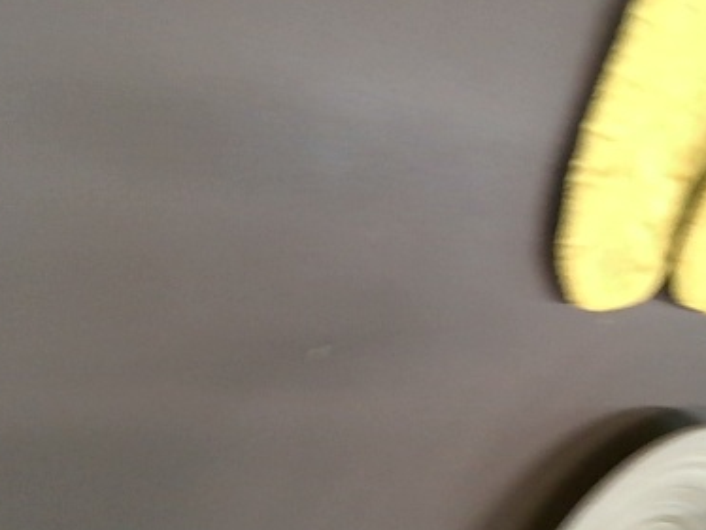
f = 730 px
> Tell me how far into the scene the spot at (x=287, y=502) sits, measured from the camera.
The spot at (x=287, y=502) sits about 37.4 cm away.
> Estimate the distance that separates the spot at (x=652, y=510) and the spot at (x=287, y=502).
~27.2 cm
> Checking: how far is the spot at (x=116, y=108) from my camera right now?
Maybe 29.8 cm.
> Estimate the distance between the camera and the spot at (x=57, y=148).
It's roughly 29.2 cm from the lens.
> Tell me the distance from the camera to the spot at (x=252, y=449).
35.8 cm from the camera.
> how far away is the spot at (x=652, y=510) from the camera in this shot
The camera is 48.5 cm from the spot at (x=652, y=510).
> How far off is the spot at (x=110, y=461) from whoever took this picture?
The camera is 32.9 cm from the spot at (x=110, y=461).
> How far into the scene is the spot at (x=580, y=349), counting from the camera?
Roughly 44.5 cm from the viewpoint.
